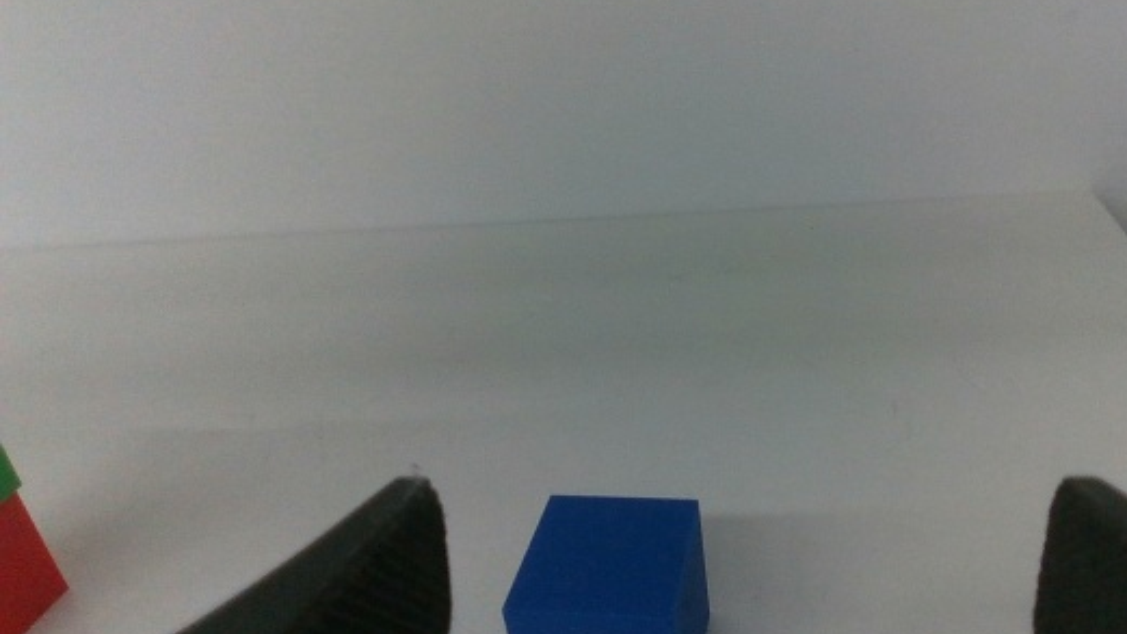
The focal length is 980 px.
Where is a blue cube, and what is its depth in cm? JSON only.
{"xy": [608, 613], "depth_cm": 27.5}
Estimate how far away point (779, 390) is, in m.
0.450
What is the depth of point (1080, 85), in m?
0.586
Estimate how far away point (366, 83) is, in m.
0.606
